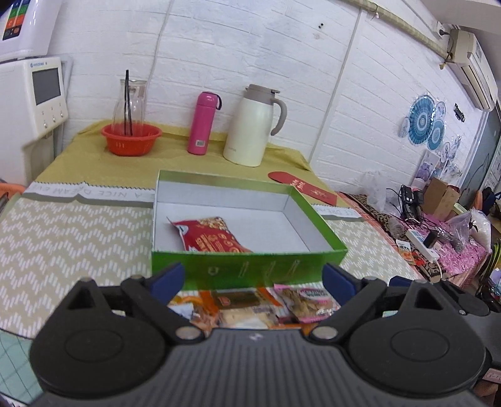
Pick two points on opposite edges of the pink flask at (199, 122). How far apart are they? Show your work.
Actual span ≈ 6.3 cm
Opposite edges: (192, 120), (212, 126)
Apparent span = √((212 - 192)² + (126 - 120)²) = 21 px
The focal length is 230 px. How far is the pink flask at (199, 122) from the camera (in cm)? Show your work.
Depth = focal length · actual span / apparent span = 230 · 6.3 / 21 = 69.0 cm
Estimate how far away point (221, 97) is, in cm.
70.5
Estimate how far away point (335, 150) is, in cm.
96.4
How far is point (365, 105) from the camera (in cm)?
88.4
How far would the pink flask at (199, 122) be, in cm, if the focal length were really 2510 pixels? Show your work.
Depth = focal length · actual span / apparent span = 2510 · 6.3 / 21 = 753.0 cm
